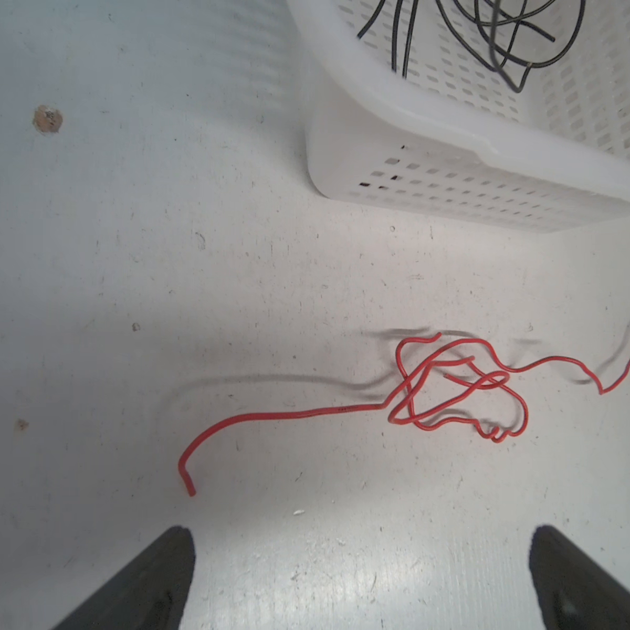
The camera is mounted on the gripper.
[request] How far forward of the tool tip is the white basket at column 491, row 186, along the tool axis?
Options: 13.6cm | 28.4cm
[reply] 13.6cm
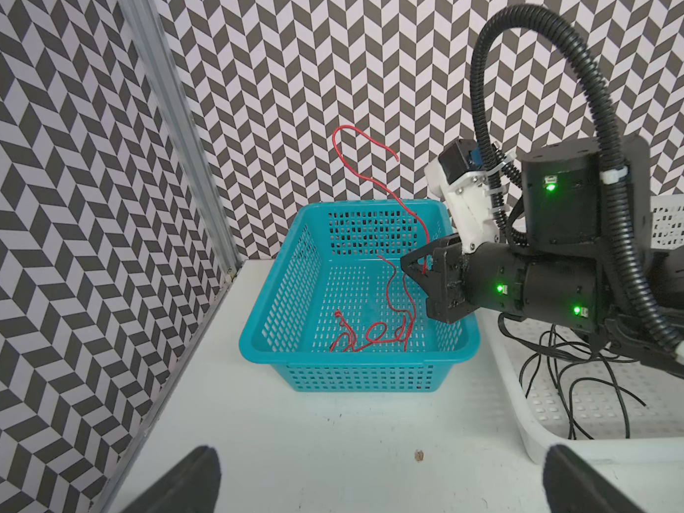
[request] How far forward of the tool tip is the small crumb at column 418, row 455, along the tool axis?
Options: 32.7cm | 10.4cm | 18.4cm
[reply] 18.4cm
